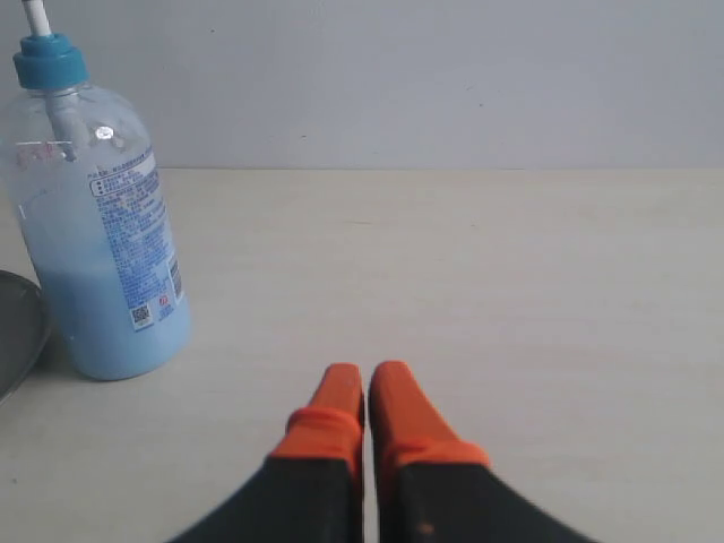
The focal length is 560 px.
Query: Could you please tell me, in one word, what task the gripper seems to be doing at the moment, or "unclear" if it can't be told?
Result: Unclear
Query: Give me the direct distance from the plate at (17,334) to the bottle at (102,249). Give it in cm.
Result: Straight line: 14.0 centimeters.
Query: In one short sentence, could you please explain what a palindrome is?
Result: A palindrome is a word or phrase that reads the same forwards and backwards.
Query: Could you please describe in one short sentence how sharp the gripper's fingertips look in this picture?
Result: The gripper's fingertips look blurry and out of focus.
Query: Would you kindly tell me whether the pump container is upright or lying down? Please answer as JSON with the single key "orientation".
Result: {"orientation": "upright"}
